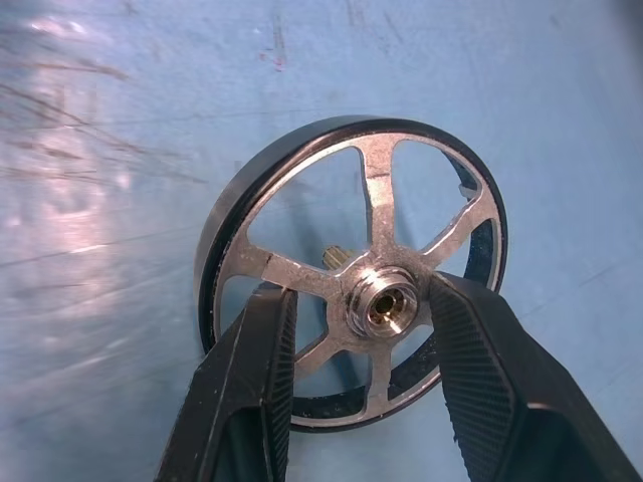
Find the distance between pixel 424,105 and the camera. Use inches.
7.2 inches

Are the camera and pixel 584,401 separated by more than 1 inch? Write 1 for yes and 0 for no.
1

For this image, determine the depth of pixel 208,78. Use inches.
5.3 inches

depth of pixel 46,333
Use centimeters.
9.8 centimeters

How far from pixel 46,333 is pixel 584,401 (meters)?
0.115 meters

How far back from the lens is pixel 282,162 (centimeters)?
8.0 centimeters

